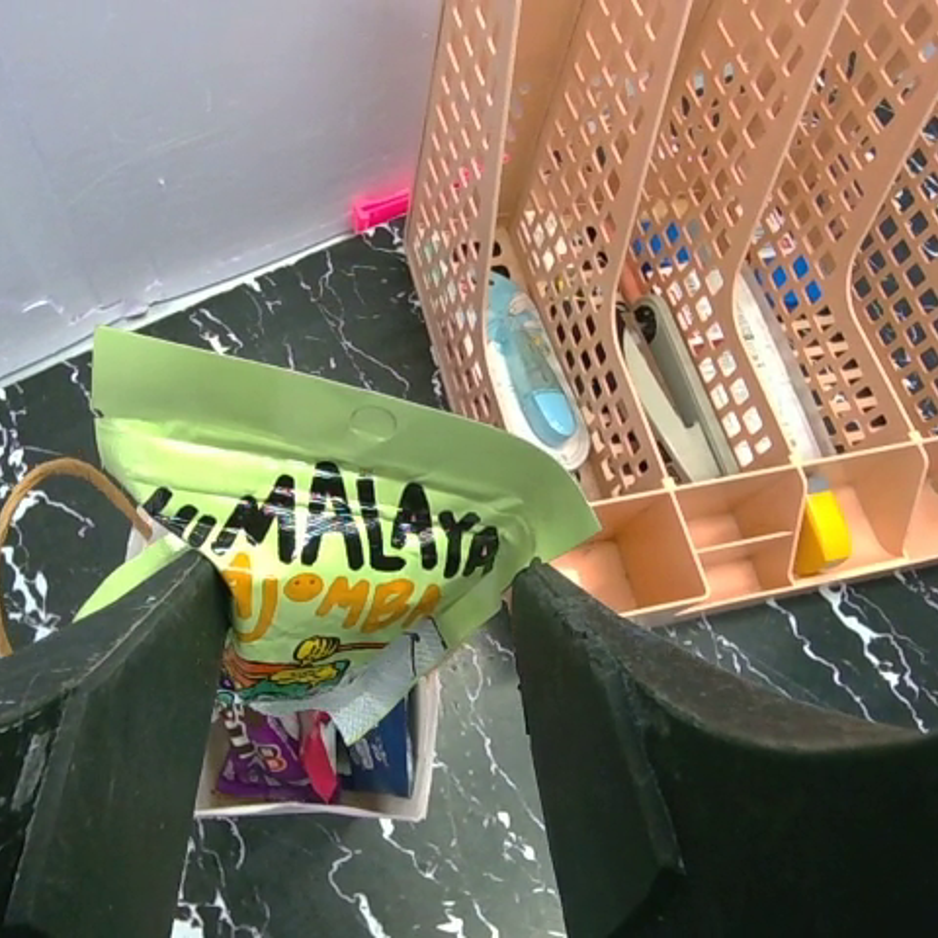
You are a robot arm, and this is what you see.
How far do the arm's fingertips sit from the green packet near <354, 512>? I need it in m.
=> about 0.021 m
